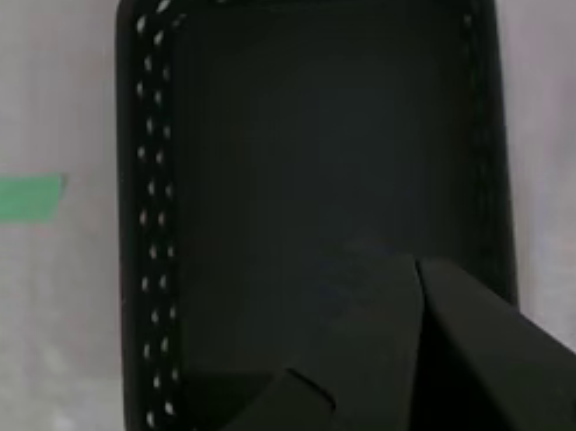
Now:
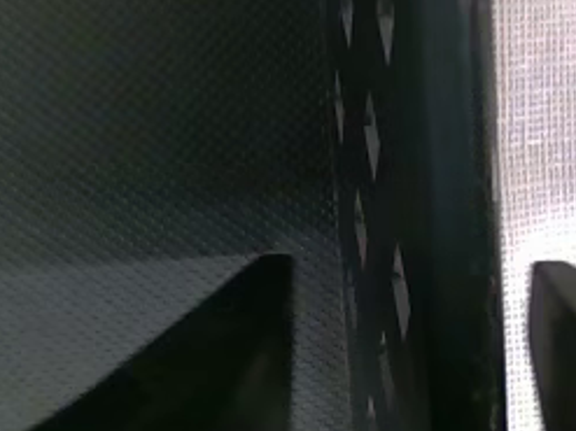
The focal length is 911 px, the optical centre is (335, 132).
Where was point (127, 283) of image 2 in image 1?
[404, 178]
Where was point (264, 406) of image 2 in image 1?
on the gripper
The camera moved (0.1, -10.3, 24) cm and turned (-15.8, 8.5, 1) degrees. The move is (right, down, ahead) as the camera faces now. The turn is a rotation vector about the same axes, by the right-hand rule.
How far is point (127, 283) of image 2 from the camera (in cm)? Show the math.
Match in image 1: (404, 178)
Lens distortion: small
Corrected for the turn = (404, 178) rotated by (15.8, -8.5, -1) degrees = (266, -77)
Shift in y = -77 - 283 = -360 px
Pixels from centre = -77 - 132 = -209 px
Depth = (focal length * move down - pixels from centre * move ahead) / shift = (911 * (-10.3) - (-209) * 24) / (-360) = (-9383.3 - (-5016)) / (-360) = -4367.3 / (-360) = 12.1 cm
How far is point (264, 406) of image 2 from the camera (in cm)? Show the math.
Match in image 1: it moves with the camera, so can't triangulate
Estimated depth: about 7.8 cm
